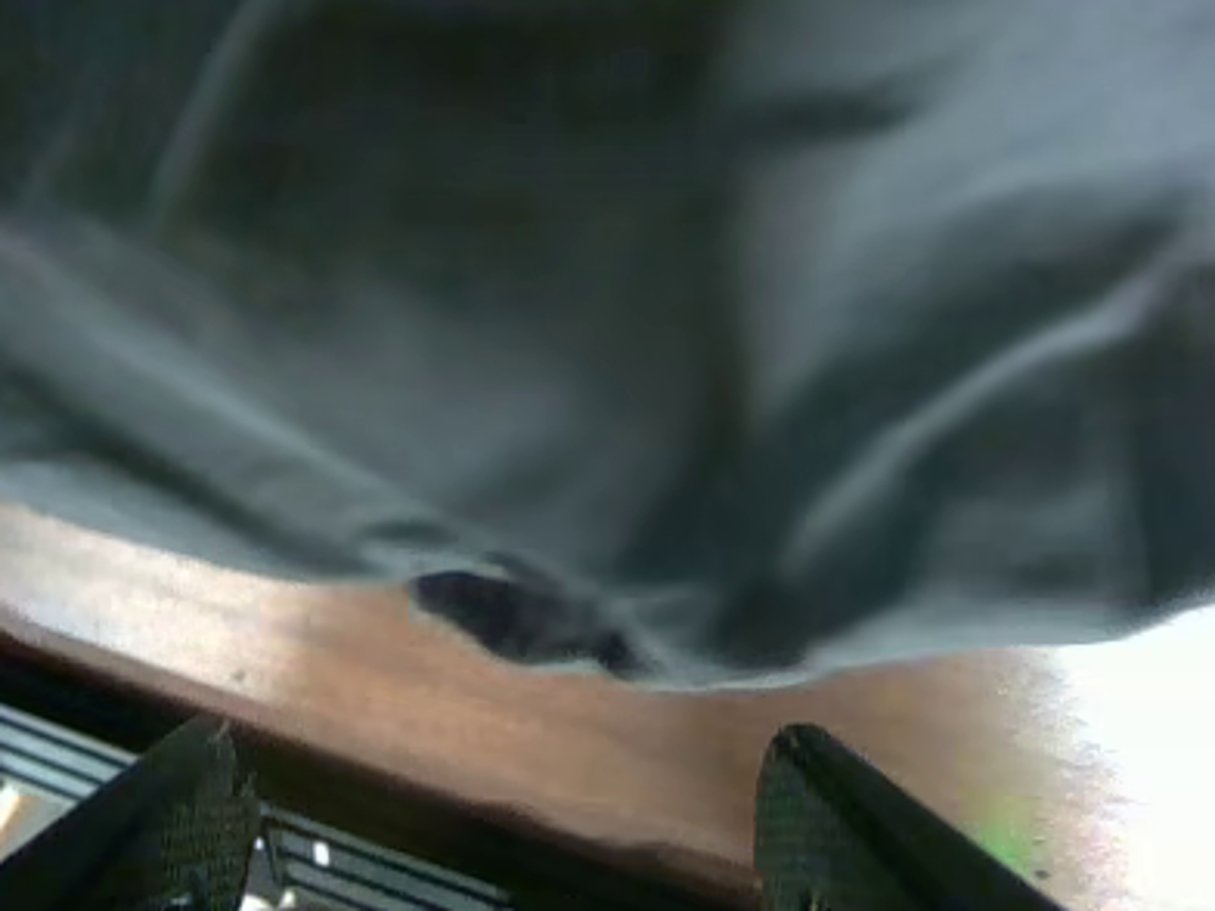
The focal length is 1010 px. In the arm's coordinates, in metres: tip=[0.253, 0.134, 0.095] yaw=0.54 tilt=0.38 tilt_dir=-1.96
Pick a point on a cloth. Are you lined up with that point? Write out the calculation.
Cloth: pixel (574, 227)
Going straight down, the gripper lands at: (692, 253)
Gap right in the image ≈ -0.018 m
Gap up in the image ≈ 0.009 m
Image right, in the arm's axes = (cos(yaw), sin(yaw)) = (cos(0.54), sin(0.54)) = (0.858, 0.514)
Image up, in the arm's axes = (-sin(yaw), cos(yaw)) = (-0.514, 0.858)
Move = gap right * image right + gap up * image up = -0.018 * (0.858, 0.514) + 0.009 * (-0.514, 0.858) = (-0.020, -0.002) m
Target = tip + move = (0.253, 0.134) + (-0.020, -0.002) = (0.233, 0.132) m
Distance to move = sqrt((-0.020)^2 + (-0.002)^2) = 0.02010 m
Lined up (within 0.02 m)? 0.02010 >= 0.02, so no
